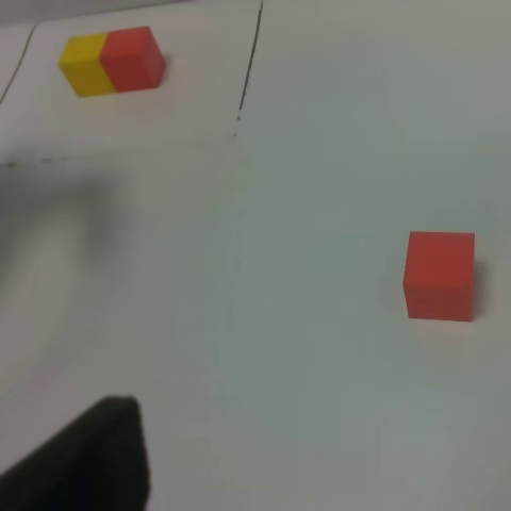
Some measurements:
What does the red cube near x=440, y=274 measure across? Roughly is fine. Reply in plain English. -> About 40 mm, judging by the image.
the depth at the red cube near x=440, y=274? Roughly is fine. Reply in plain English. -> Looks like 371 mm.
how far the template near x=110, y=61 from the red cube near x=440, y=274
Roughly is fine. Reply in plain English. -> Best guess: 384 mm.
